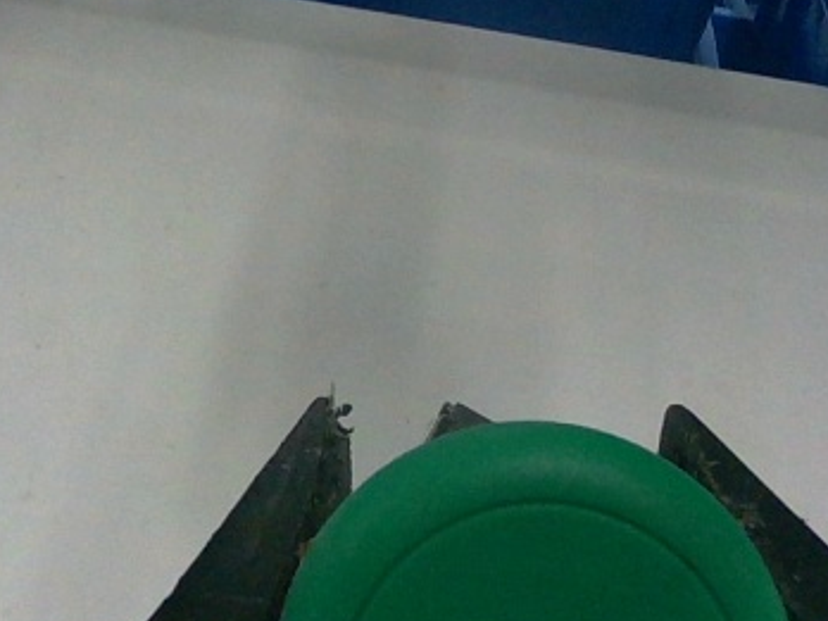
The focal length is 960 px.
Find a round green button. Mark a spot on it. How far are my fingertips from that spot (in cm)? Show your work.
Where the fingertips would meet: at (495, 429), depth ≈ 10.1 cm
Round green button: at (527, 593), depth ≈ 6.6 cm
Forward = object depth − fingertip depth = 6.6 − 10.1 = -3.5 cm
Right of the fingertips ≈ -0.1 cm
Down from the fingertips ≈ 0.3 cm
Straight-line distance = √(forward² + right² + down²) = √((-3.5)² + (-0.1)² + 0.3²) = 3.5 cm
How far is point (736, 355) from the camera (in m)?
0.344
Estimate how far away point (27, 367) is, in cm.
31.0
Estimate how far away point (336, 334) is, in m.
0.331
